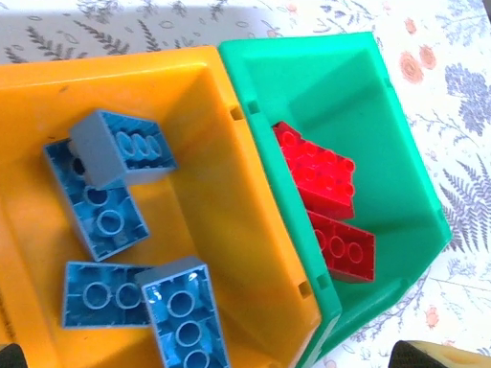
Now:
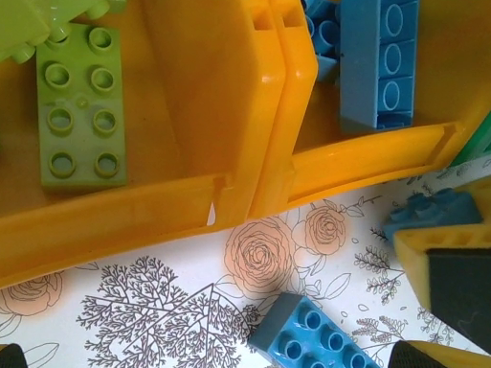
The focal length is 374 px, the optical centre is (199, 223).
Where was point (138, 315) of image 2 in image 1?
out of view
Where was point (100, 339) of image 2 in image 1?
out of view
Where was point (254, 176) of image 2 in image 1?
out of view
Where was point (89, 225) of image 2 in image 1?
out of view
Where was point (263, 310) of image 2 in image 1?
out of view
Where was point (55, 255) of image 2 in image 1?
out of view
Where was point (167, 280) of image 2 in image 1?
out of view
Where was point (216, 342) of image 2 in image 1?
out of view
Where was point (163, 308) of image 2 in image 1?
out of view
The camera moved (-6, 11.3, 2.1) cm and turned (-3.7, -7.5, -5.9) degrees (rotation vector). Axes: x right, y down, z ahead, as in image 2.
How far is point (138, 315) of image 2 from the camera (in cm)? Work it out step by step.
Same point in image 1: out of view, so can't triangulate
Depth ≈ 16.3 cm
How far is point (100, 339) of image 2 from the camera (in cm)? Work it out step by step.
Same point in image 1: out of view, so can't triangulate
Depth ≈ 15.7 cm
